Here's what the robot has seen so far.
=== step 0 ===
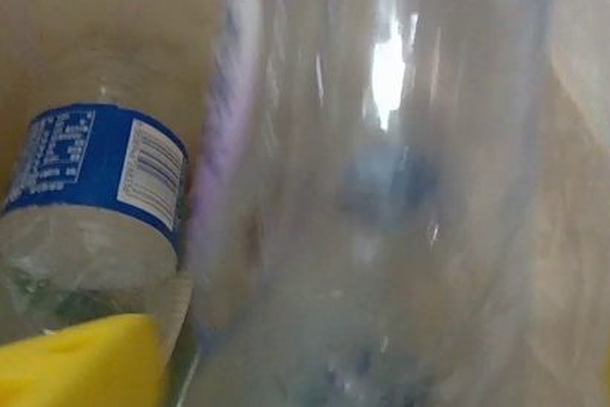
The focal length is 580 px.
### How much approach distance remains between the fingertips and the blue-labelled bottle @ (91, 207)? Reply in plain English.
The blue-labelled bottle @ (91, 207) is 3.1 inches ahead.

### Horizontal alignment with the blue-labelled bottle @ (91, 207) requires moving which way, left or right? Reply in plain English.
Left!

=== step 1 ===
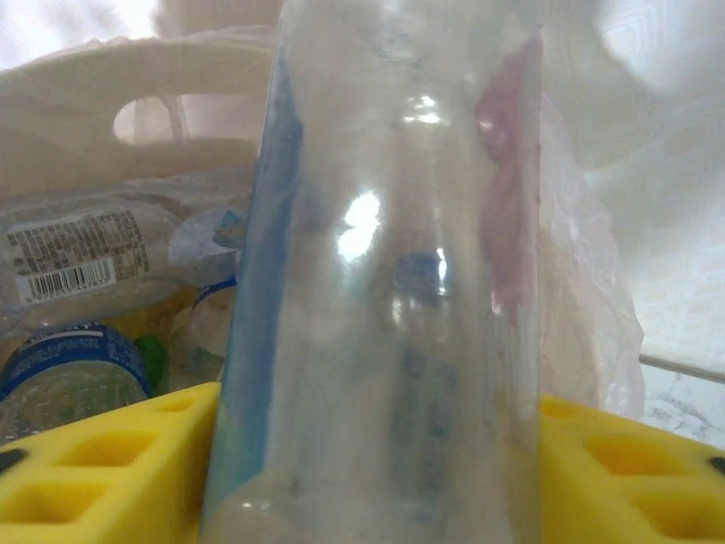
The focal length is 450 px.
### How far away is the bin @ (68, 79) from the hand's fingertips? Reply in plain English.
I estimate 7.0 inches.

